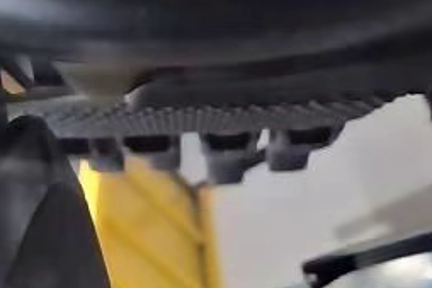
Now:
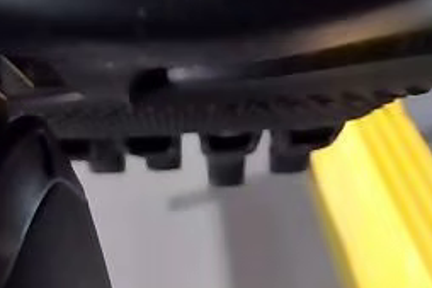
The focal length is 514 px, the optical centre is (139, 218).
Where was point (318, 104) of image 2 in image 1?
on the gripper
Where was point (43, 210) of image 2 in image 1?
on the gripper
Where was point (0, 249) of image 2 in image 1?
on the gripper
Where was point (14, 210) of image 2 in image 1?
on the gripper
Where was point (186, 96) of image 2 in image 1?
on the gripper
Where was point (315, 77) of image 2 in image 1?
on the gripper
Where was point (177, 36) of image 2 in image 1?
on the gripper
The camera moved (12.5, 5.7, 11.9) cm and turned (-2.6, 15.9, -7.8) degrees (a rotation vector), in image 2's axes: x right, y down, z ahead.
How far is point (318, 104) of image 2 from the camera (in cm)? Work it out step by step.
Same point in image 1: it moves with the camera, so can't triangulate
Estimated depth ≈ 7.4 cm
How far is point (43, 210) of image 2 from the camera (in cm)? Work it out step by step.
Same point in image 1: it moves with the camera, so can't triangulate
Estimated depth ≈ 7.0 cm
